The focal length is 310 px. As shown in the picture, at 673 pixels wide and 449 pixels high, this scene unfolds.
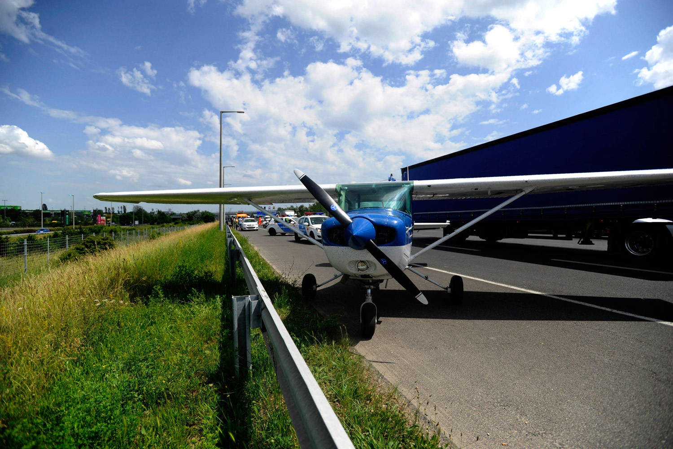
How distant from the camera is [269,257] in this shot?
39.2ft

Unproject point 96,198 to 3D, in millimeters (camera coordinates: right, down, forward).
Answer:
(-5355, -586, 6895)

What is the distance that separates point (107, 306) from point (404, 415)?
13.6 ft

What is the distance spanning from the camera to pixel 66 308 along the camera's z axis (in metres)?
3.81

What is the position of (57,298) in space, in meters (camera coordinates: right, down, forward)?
(-3.70, 0.98, 4.09)

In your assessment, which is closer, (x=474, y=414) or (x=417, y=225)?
(x=474, y=414)

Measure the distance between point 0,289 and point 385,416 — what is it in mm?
6473

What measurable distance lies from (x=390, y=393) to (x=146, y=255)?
25.3ft

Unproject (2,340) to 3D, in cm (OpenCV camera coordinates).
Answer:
(-314, 109, 289)

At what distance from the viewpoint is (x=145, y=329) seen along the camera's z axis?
3682 millimetres

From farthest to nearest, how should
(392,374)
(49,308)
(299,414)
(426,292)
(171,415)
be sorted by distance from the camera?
(426,292) → (49,308) → (392,374) → (171,415) → (299,414)

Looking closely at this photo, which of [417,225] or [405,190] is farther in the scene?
[417,225]

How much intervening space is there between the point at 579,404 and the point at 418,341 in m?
1.62

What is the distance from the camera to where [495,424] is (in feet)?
7.30

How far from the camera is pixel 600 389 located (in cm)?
263

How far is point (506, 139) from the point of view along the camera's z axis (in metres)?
12.5

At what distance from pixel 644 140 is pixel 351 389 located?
34.0 feet

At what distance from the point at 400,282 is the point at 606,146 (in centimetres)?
918

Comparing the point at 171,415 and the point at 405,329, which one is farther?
the point at 405,329

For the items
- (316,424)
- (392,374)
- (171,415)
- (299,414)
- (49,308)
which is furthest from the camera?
(49,308)

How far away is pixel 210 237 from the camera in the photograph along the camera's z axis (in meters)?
18.6

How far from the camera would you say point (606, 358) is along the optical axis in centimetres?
318

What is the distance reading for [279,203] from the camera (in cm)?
792
